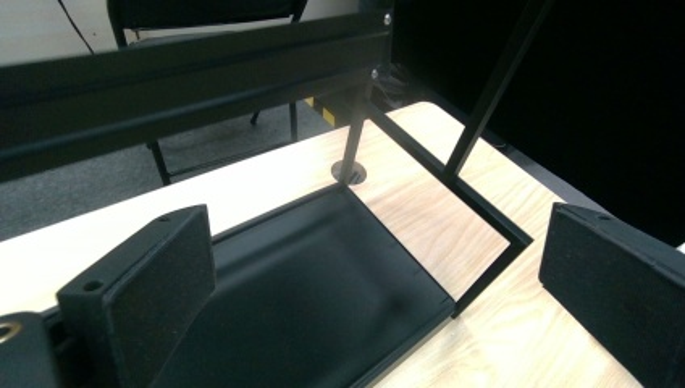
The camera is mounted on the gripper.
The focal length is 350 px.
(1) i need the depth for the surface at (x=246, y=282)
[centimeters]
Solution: 31.9 centimeters
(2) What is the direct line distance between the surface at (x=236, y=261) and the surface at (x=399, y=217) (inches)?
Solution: 7.3 inches
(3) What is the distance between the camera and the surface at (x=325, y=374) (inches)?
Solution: 10.9 inches
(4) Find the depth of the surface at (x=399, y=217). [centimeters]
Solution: 40.4 centimeters
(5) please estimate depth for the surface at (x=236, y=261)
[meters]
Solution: 0.331 meters
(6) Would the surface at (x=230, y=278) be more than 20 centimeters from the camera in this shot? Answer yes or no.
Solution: Yes
